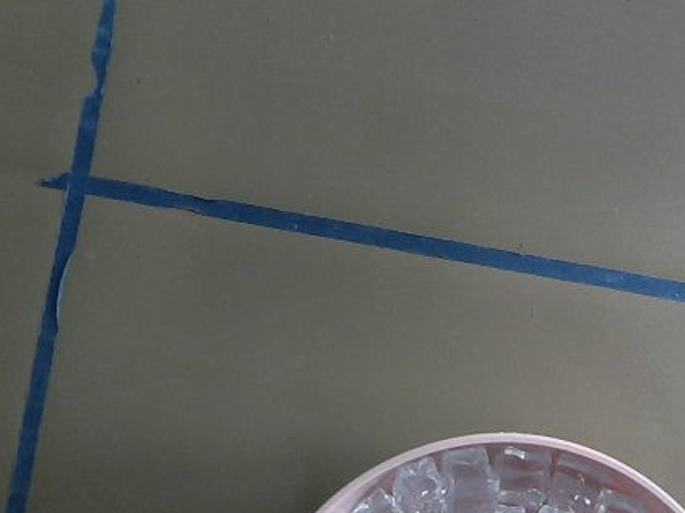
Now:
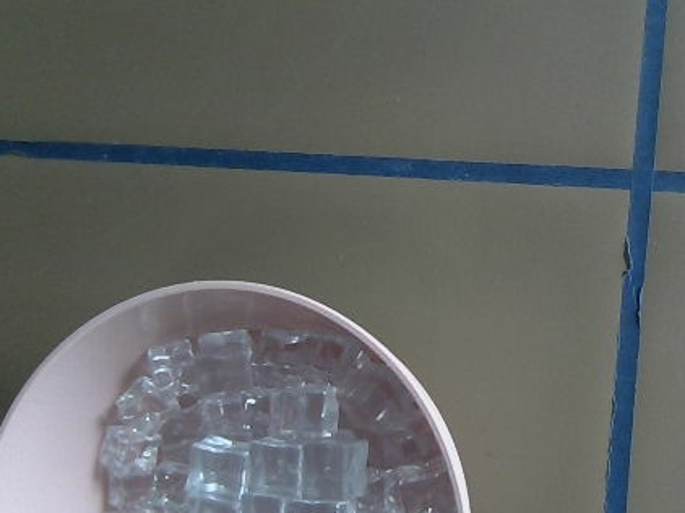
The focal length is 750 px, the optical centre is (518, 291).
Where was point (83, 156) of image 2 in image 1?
[268, 224]
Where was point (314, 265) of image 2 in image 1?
[516, 366]
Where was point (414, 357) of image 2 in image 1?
hidden
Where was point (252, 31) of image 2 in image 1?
[467, 118]
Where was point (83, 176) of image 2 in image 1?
[267, 245]
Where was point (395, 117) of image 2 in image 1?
[611, 229]
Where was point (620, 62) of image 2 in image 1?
out of view
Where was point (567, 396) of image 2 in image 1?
out of view
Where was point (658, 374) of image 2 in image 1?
out of view
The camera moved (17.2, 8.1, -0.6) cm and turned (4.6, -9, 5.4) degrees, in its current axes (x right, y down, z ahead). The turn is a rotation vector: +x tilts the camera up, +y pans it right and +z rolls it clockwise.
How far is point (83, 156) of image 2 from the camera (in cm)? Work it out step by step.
In image 1: (268, 224)
Lens distortion: small
Without the rotation = (268, 224) rotated by (-4.6, 9, -5.4) degrees = (392, 303)
Parallax in x = 392 - 83 = 309 px
Pixels from centre = 392 - 518 = -126 px
Depth = (focal length * move right - pixels from centre * move ahead) / parallax = (750 * 17.2 - (-126) * (-0.6)) / 309 = (12900 - 75.6) / 309 = 12824.4 / 309 = 41.5 cm
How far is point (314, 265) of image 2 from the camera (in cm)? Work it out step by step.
In image 1: (516, 366)
Lens distortion: small
Without the rotation = (516, 366) rotated by (-4.6, 9, -5.4) degrees = (645, 423)
Parallax in x = 645 - 314 = 331 px
Pixels from centre = 645 - 518 = 127 px
Depth = (focal length * move right - pixels from centre * move ahead) / parallax = (750 * 17.2 - 127 * (-0.6)) / 331 = (12900 - (-76.2)) / 331 = 12976.2 / 331 = 39.2 cm
